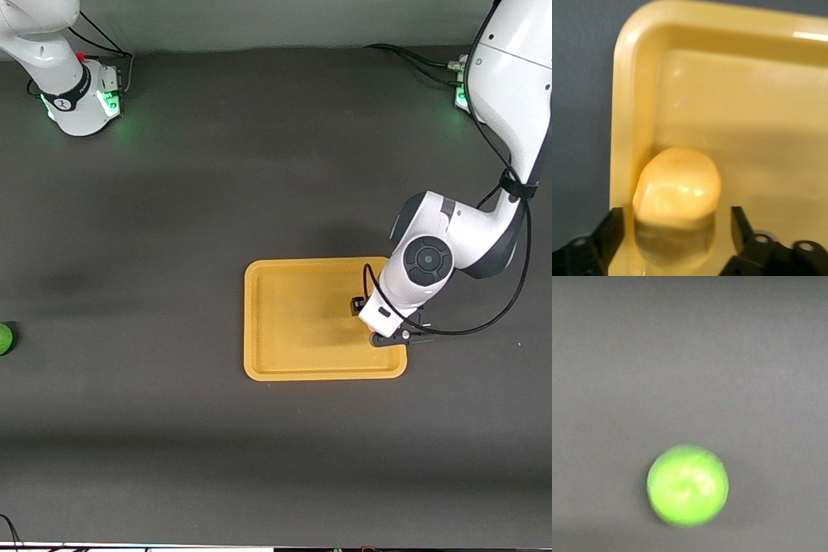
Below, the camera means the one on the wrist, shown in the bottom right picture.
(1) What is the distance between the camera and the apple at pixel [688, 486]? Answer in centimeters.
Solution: around 39.9 cm
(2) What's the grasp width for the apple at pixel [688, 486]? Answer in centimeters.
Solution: around 7.2 cm
